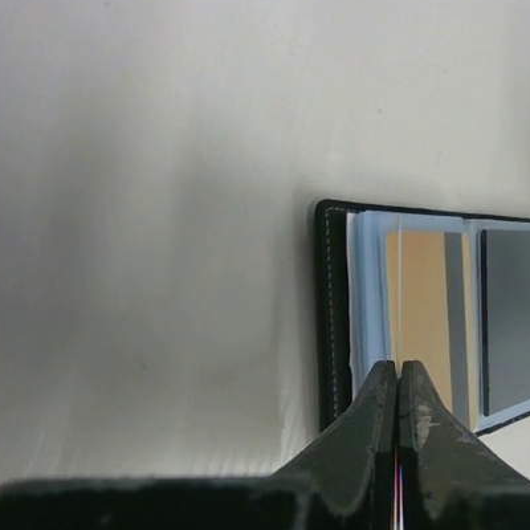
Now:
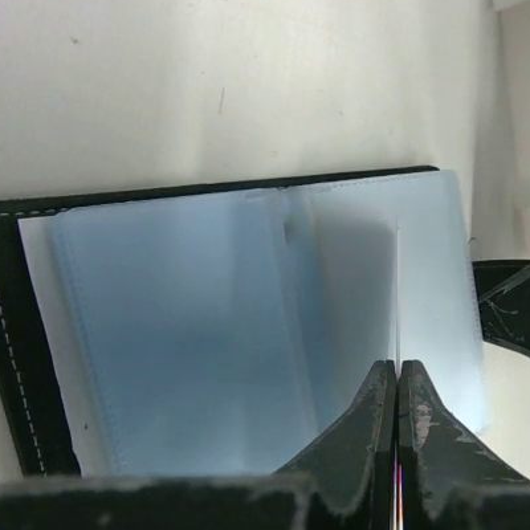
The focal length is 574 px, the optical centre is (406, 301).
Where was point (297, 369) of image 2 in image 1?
[466, 340]
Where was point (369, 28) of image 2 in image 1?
[511, 119]
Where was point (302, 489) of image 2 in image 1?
on the gripper
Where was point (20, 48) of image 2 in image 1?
[351, 111]
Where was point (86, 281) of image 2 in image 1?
[378, 255]
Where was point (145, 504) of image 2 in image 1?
on the gripper
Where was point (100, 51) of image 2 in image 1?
[383, 117]
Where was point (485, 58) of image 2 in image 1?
out of view
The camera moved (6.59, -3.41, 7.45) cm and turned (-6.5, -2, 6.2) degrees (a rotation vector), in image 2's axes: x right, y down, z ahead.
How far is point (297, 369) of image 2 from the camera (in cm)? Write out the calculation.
Match in image 1: (466, 340)
Lens distortion: small
Corrected for the turn = (466, 340) rotated by (6.5, 2, -6.2) degrees = (487, 267)
Shift in x = 487 − 297 = 190 px
Pixels from centre = 487 − 406 = 81 px
Depth = (focal length × move right − pixels from centre × move ahead) / shift = (574 × 6.59 − 81 × 7.45) / 190 = (3782.66 − 603.45) / 190 = 3179.21 / 190 = 16.7 cm
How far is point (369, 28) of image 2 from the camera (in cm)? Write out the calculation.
Match in image 1: (511, 119)
Lens distortion: small
Corrected for the turn = (511, 119) rotated by (6.5, 2, -6.2) degrees = (512, 31)
Shift in x = 512 − 369 = 143 px
Pixels from centre = 512 − 406 = 106 px
Depth = (focal length × move right − pixels from centre × move ahead) / shift = (574 × 6.59 − 106 × 7.45) / 143 = (3782.66 − 789.7) / 143 = 2992.96 / 143 = 20.9 cm
